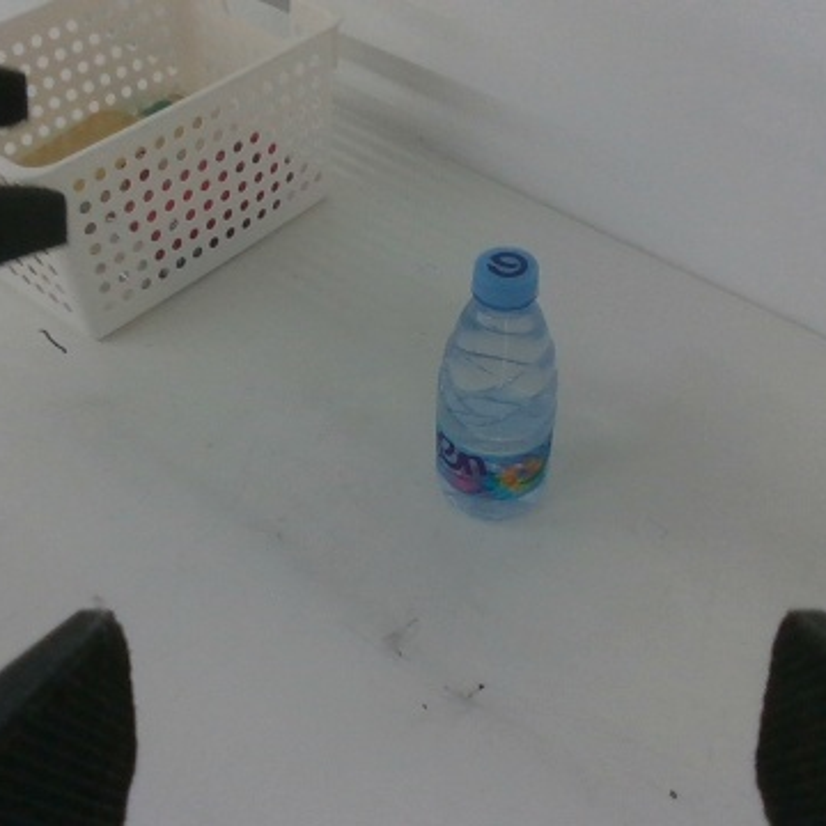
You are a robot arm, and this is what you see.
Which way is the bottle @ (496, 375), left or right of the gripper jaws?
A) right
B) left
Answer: A)
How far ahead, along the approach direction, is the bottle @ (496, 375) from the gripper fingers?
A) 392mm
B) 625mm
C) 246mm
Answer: A)
